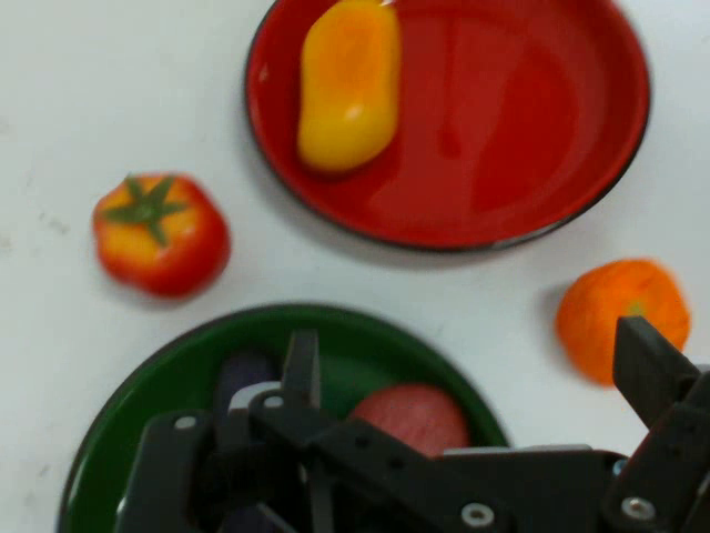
Question: Is the gap between the camera and the spot at pixel (446, 73) smaller than 0.8 meters?
Answer: yes

Question: How far is the green plate at (144, 378) from where the picture was taken? (in m)
Answer: 0.339

Question: The orange fruit at (596, 305) or the spot at pixel (226, 299), which one's closer?
Answer: orange fruit at (596, 305)

Question: Find the depth of the spot at pixel (325, 350). (in m)
Answer: 0.355

Question: What's the range from the camera to the eggplant at (244, 375)? (in m)
Answer: 0.329

Question: Are the camera and the red fruit at (416, 415) separated by more than 0.39 meters?
Answer: no

Question: What's the distance from my viewpoint to the spot at pixel (531, 254)? (in m)
Answer: 0.386

Question: Give the depth of the spot at pixel (618, 154) relative to the camera. (in m)
Answer: 0.376

